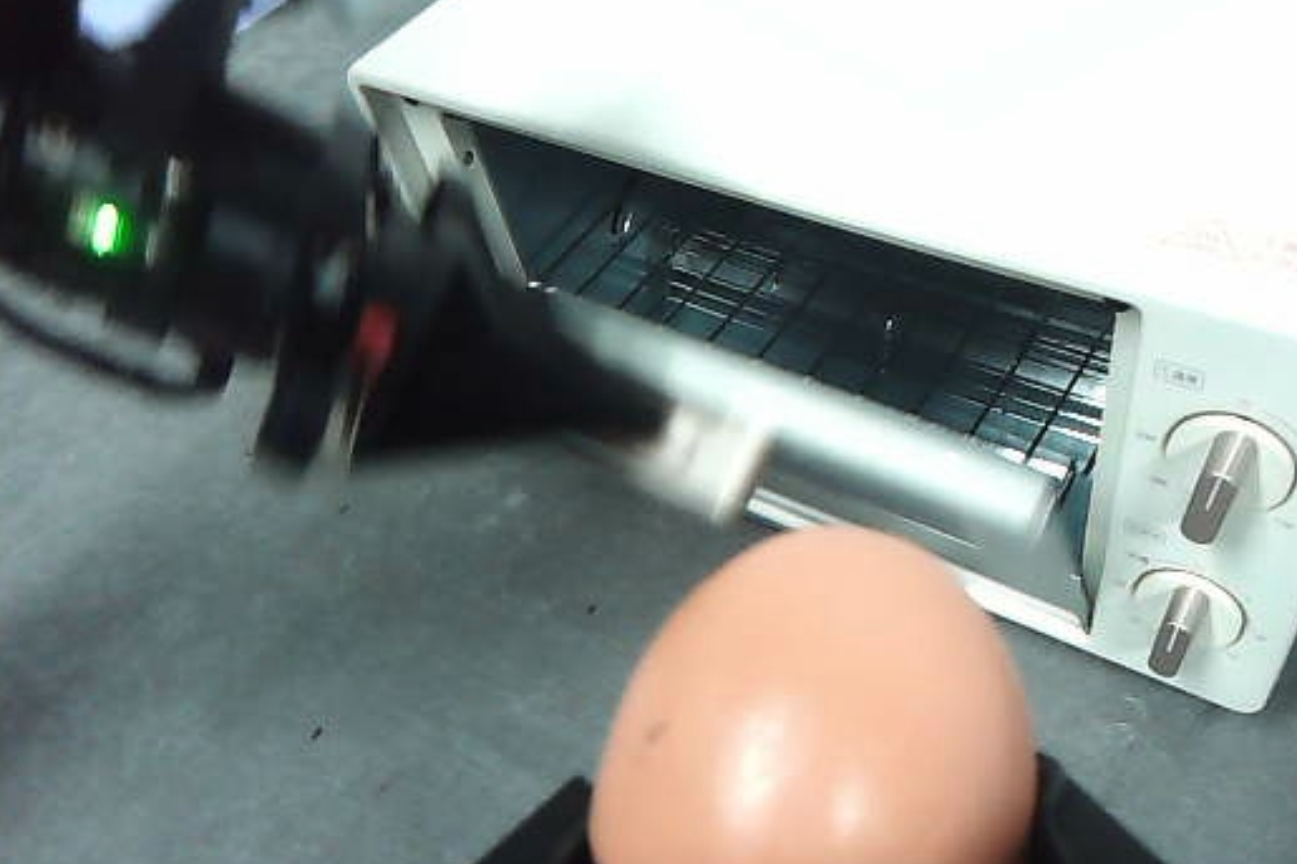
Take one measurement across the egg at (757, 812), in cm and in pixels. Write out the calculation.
Real size ≈ 3.9 cm
Opposite edges: (598, 782), (1019, 863)
Size in pixels = √((1019 - 598)² + (863 - 782)²) = 429 px
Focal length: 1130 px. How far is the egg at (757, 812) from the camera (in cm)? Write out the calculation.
Depth = focal length × real size / size in pixels = 1130 × 3.9 / 429 = 10.3 cm
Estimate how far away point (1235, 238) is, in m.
0.302
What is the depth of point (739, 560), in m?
0.114
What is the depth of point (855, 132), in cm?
35.0
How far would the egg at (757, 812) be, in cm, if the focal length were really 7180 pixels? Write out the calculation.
Depth = focal length × real size / size in pixels = 7180 × 3.9 / 429 = 65.3 cm
